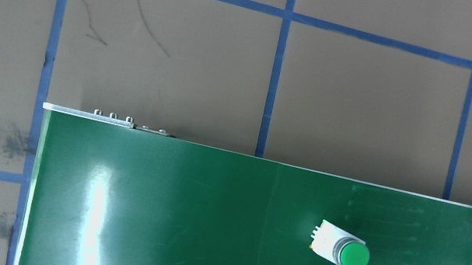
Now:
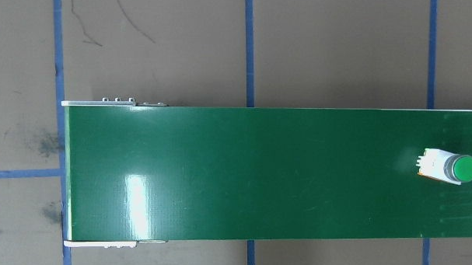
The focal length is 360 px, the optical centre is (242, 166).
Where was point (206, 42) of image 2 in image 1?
[226, 69]
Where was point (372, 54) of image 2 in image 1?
[399, 124]
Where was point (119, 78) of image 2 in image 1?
[118, 86]
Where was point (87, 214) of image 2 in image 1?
[43, 244]
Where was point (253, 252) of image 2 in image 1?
out of view
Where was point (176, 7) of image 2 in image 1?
[201, 23]
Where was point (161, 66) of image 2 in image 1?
[169, 84]
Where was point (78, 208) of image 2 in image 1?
[34, 235]
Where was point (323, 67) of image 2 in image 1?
[346, 126]
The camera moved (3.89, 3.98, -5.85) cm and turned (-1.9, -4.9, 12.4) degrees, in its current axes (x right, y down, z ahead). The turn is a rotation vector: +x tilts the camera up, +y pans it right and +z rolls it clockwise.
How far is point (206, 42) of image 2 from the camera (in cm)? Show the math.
In image 1: (226, 69)
Lens distortion: small
Corrected for the turn = (226, 69) rotated by (1.9, 4.9, -12.4) degrees = (235, 59)
Disparity in x = 235 − 206 = 29 px
Pixels from centre = 235 − 242 = -7 px
Depth = (focal length × move right − pixels from centre × move ahead) ÷ disparity = (360 × 3.89 − (-7) × (-5.85)) ÷ 29 = (1400.4 − 40.95) ÷ 29 = 1359.45 ÷ 29 = 46.9 cm
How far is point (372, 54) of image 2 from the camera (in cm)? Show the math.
In image 1: (399, 124)
Lens distortion: small
Corrected for the turn = (399, 124) rotated by (1.9, 4.9, -12.4) degrees = (423, 72)
Disparity in x = 423 − 372 = 51 px
Pixels from centre = 423 − 242 = 181 px
Depth = (focal length × move right − pixels from centre × move ahead) ÷ disparity = (360 × 3.89 − 181 × (-5.85)) ÷ 51 = (1400.4 − (-1058.85)) ÷ 51 = 2459.25 ÷ 51 = 48.2 cm
